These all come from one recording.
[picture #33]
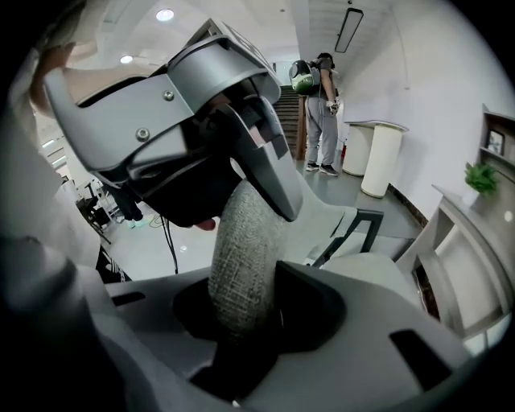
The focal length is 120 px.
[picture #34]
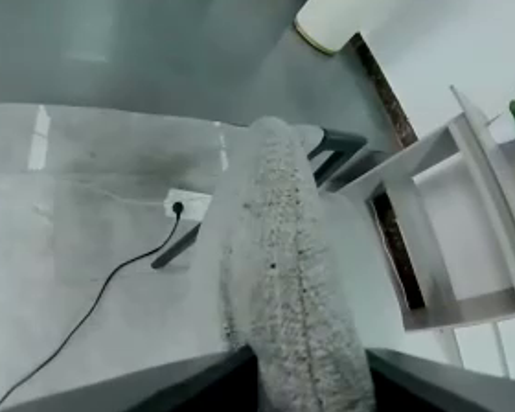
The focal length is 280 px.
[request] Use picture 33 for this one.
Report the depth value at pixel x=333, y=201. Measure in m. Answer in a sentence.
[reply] The distance from the camera to pixel x=333, y=201 is 0.996 m.
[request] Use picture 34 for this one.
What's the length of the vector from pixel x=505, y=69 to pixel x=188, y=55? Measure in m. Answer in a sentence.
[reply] Going straight from pixel x=505, y=69 to pixel x=188, y=55 covers 1.223 m.
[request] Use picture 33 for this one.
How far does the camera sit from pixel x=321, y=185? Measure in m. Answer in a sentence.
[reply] The z-distance from the camera to pixel x=321, y=185 is 1.303 m.
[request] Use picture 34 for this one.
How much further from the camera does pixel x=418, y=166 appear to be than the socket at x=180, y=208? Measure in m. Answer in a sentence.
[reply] The range offset of pixel x=418, y=166 beyond the socket at x=180, y=208 is 0.166 m.
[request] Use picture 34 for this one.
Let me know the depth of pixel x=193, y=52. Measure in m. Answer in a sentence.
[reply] Measured from the camera, pixel x=193, y=52 is 0.851 m away.
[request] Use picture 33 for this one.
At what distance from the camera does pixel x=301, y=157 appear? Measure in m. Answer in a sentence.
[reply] The z-distance from the camera to pixel x=301, y=157 is 2.178 m.
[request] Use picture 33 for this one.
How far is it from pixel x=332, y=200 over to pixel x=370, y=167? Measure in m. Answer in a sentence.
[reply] The actual distance between pixel x=332, y=200 and pixel x=370, y=167 is close to 0.573 m.
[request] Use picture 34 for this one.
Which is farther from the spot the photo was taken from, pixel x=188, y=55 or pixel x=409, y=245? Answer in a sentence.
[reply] Of pixel x=188, y=55 and pixel x=409, y=245, the one sitting further away is pixel x=409, y=245.
